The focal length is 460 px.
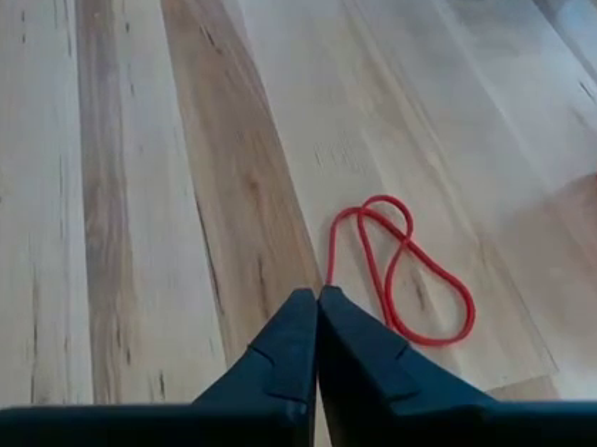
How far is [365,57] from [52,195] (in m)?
0.182

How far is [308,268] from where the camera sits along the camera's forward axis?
187 millimetres

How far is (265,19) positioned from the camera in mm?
264

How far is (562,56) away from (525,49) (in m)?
0.028

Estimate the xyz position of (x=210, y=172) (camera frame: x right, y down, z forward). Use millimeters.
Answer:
(-39, -22, 200)

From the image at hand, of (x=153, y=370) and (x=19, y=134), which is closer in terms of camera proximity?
(x=153, y=370)

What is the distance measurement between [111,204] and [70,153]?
0.031 metres

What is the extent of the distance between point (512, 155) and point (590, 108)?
8.3 centimetres

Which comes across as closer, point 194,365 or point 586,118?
point 194,365

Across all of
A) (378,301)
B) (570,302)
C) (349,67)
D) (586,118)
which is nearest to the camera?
(378,301)

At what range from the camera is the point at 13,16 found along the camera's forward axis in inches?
8.71

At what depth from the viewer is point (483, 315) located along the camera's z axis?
195mm

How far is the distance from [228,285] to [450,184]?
0.402ft

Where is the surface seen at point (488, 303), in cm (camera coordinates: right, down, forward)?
(8.0, 3.4, 19.9)

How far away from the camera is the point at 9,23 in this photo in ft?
0.715

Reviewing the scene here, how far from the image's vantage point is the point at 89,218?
0.576 feet

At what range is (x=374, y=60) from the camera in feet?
0.877

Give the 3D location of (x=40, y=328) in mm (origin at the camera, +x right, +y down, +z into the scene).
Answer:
(-87, 35, 151)

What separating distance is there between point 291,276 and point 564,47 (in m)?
0.268

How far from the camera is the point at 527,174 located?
24.6 cm

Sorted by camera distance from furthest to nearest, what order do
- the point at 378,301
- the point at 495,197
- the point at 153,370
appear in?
the point at 495,197 > the point at 378,301 > the point at 153,370

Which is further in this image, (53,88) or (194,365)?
(53,88)

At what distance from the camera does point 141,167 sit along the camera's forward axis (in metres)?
0.194
